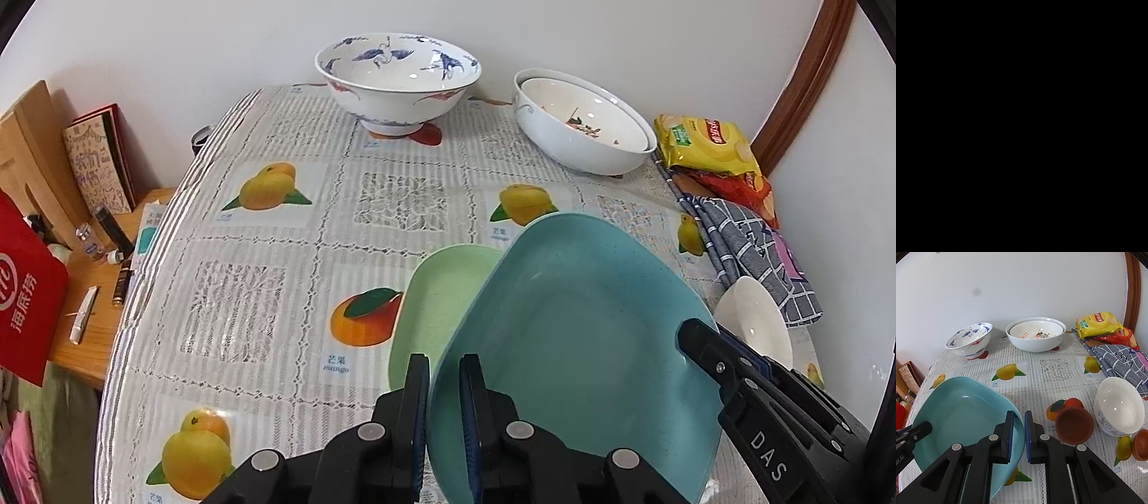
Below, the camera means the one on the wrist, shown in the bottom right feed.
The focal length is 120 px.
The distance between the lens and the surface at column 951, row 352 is 46.1 cm.
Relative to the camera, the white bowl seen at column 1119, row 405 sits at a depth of 20.2 cm.
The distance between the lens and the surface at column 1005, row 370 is 31.7 cm.
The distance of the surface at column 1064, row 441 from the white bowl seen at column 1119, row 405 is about 16.6 cm.
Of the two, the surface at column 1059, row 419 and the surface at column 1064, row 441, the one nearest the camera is the surface at column 1064, row 441.
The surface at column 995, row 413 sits 13.5 cm from the camera.
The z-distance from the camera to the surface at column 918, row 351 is 47.6 cm.
